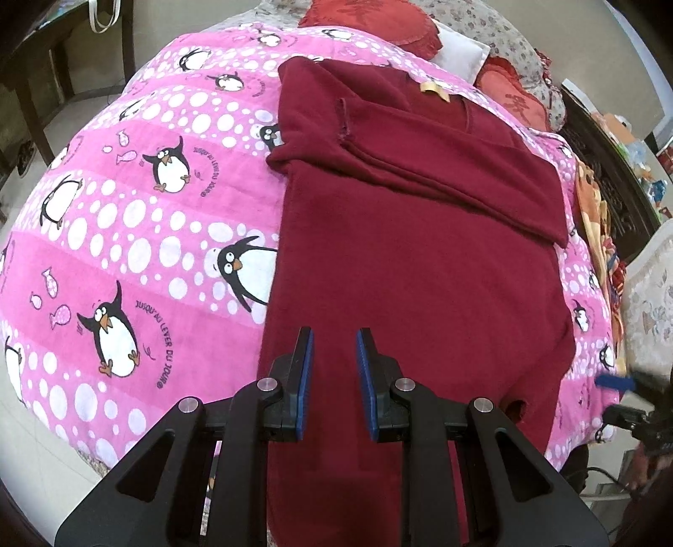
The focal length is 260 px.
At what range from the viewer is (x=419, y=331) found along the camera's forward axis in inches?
7.10

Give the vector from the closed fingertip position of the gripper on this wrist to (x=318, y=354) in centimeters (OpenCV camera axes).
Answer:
(-0.9, 1.5, 2.7)

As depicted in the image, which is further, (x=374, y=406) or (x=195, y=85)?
(x=195, y=85)

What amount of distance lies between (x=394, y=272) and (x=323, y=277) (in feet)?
0.182

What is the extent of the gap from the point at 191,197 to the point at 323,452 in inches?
7.79

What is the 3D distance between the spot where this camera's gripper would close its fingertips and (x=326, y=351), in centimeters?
3.2

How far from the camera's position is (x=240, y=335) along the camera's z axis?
153mm

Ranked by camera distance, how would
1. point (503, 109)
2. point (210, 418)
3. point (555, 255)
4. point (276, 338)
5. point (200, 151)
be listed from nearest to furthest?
1. point (210, 418)
2. point (276, 338)
3. point (200, 151)
4. point (555, 255)
5. point (503, 109)

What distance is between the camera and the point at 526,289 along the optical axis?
0.223m

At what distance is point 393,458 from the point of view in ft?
0.434

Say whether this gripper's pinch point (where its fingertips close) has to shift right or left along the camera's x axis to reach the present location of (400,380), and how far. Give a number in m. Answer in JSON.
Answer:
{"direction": "right", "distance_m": 0.022}

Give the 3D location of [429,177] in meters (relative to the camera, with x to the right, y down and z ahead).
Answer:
(0.097, -0.099, 0.235)

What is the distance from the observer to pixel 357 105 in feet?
0.766

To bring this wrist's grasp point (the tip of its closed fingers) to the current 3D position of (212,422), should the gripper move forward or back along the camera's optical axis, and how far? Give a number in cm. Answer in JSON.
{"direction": "back", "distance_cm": 6.9}

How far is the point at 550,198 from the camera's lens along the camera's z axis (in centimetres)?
26.2

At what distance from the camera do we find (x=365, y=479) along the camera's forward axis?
0.120 meters

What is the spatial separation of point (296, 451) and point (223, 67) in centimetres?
40.4

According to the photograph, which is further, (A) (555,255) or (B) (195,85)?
(A) (555,255)

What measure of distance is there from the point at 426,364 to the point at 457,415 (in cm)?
11.7

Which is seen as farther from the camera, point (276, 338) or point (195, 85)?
point (195, 85)

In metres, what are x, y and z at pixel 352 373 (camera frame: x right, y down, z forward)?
(0.012, 0.063, 0.159)

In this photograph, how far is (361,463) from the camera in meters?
0.125

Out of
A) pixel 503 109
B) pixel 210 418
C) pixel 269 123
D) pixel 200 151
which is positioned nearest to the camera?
pixel 210 418

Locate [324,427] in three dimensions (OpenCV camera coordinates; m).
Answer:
(-0.005, 0.094, 0.142)

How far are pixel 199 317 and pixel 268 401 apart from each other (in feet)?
0.338

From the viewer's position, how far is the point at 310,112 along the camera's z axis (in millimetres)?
203
